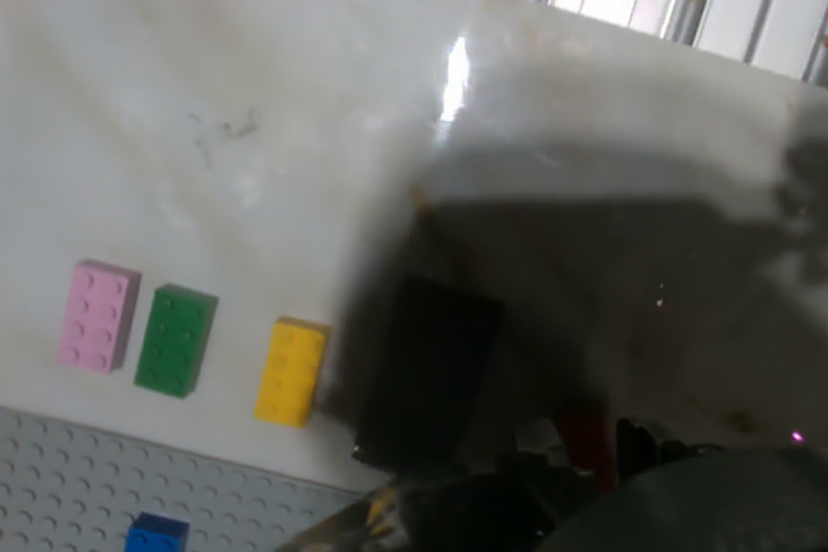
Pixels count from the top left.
Tell me whether the pink block located at (101, 298) needs to go down or up in the image to reach the grey baseplate.
[A] down
[B] up
[A] down
Please say which way the grey baseplate must be moved horizontally for it to be centred in this photo.
[A] right
[B] left
[A] right
